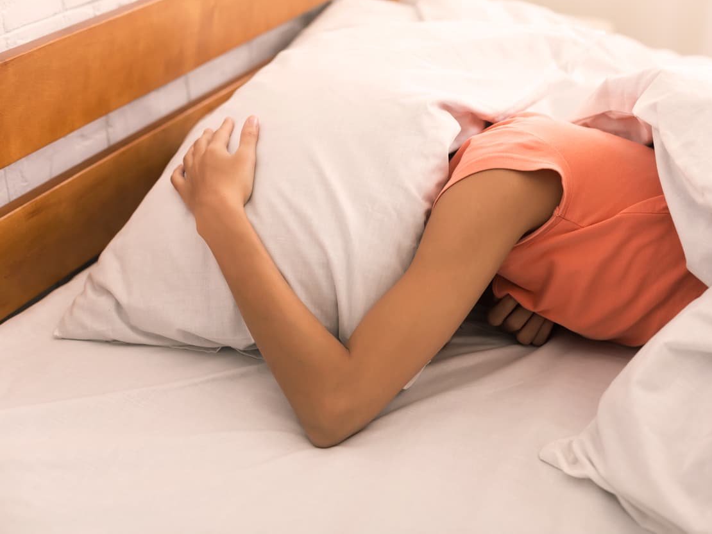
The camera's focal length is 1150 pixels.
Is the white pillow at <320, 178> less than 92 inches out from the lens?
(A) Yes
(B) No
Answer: (A)
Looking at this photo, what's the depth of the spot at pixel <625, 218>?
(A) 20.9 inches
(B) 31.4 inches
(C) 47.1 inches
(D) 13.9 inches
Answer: (C)
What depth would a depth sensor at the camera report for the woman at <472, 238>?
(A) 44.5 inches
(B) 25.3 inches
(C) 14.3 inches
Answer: (A)
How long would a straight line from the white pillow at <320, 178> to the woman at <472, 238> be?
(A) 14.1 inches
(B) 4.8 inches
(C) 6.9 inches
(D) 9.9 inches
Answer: (C)
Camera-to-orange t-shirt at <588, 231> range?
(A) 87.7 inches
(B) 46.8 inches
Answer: (B)
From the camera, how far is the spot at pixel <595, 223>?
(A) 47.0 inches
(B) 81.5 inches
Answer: (A)
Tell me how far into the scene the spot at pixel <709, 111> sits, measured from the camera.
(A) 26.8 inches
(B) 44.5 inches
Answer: (B)
